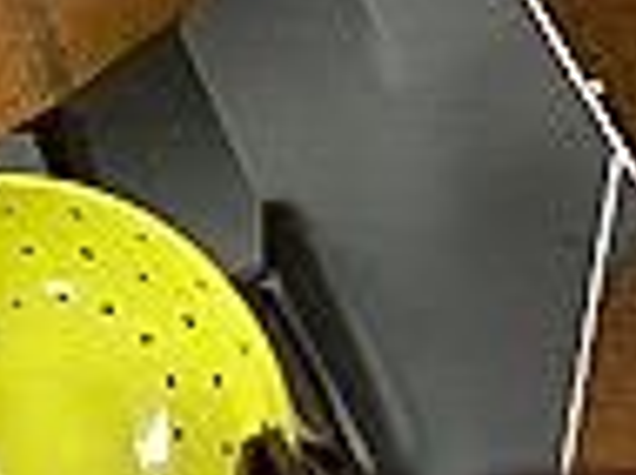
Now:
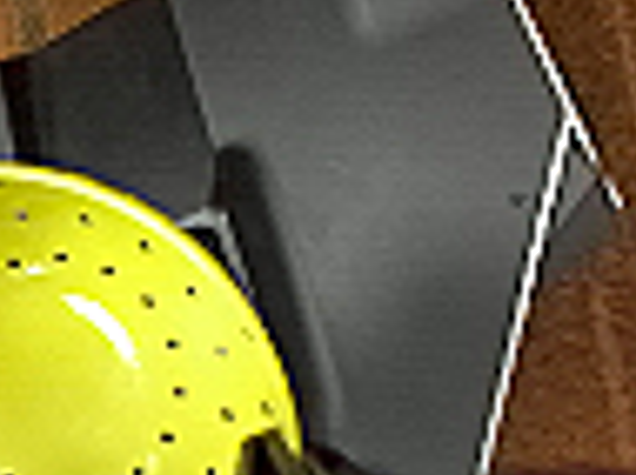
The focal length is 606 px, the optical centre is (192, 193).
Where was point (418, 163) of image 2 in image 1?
[466, 208]
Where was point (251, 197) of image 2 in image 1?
[302, 256]
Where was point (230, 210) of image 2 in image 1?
[284, 274]
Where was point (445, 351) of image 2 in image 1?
[512, 389]
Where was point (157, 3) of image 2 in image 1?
[175, 46]
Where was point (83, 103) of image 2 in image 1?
[120, 153]
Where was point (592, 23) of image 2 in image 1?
out of view
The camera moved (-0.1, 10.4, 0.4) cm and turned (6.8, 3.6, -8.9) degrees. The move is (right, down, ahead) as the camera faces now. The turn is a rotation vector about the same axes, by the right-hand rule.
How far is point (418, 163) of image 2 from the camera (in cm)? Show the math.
Match in image 1: (466, 208)
Lens distortion: small
Corrected for the turn = (466, 208) rotated by (-6.8, -3.6, 8.9) degrees = (414, 318)
Parallax in y = 318 - 163 = 155 px
Pixels from centre = 318 - 193 = 125 px
Depth = (focal length * move down - pixels from centre * move ahead) / parallax = (606 * 10.4 - 125 * 0.4) / 155 = (6302.4 - 50) / 155 = 6252.4 / 155 = 40.3 cm
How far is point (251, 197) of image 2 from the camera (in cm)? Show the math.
Match in image 1: (302, 256)
Lens distortion: small
Corrected for the turn = (302, 256) rotated by (-6.8, -3.6, 8.9) degrees = (248, 342)
Parallax in y = 342 - 197 = 145 px
Pixels from centre = 342 - 193 = 149 px
Depth = (focal length * move down - pixels from centre * move ahead) / parallax = (606 * 10.4 - 149 * 0.4) / 145 = (6302.4 - 59.6) / 145 = 6242.8 / 145 = 43.1 cm
